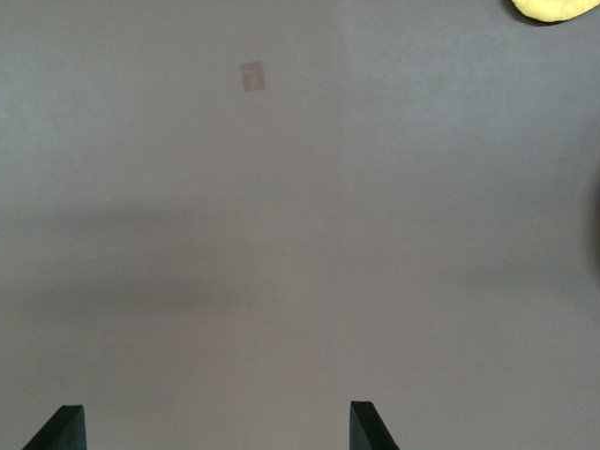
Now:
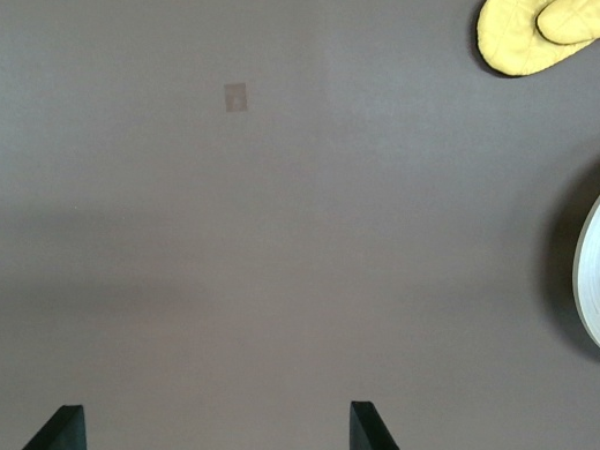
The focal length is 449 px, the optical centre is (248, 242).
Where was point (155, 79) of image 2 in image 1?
[172, 65]
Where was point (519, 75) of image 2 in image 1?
[559, 21]
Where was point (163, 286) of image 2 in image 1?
[195, 270]
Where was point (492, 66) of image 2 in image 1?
[526, 14]
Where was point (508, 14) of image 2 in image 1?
out of view
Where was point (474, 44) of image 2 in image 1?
out of view
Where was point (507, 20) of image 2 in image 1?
out of view
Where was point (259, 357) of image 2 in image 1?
[294, 336]
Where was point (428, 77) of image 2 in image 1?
[455, 35]
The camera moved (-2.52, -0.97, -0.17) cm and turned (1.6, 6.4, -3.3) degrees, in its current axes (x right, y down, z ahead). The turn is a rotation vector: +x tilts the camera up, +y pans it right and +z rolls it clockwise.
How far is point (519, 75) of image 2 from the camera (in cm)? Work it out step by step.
Match in image 1: (559, 21)
Lens distortion: small
Corrected for the turn = (559, 21) rotated by (-1.6, -6.4, 3.3) degrees = (497, 66)
Disparity in x = 497 - 519 = -22 px
Pixels from centre = 497 - 248 = 249 px
Depth = (focal length * move right - pixels from centre * move ahead) / disparity = (449 * (-2.52) - 249 * (-0.17)) / (-22) = (-1131.48 - (-42.33)) / (-22) = -1089.15 / (-22) = 49.5 cm
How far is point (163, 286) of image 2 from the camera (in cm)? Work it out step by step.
Match in image 1: (195, 270)
Lens distortion: small
Corrected for the turn = (195, 270) rotated by (-1.6, -6.4, 3.3) degrees = (141, 279)
Disparity in x = 141 - 163 = -22 px
Pixels from centre = 141 - 248 = -107 px
Depth = (focal length * move right - pixels from centre * move ahead) / disparity = (449 * (-2.52) - (-107) * (-0.17)) / (-22) = (-1131.48 - 18.19) / (-22) = -1149.67 / (-22) = 52.3 cm
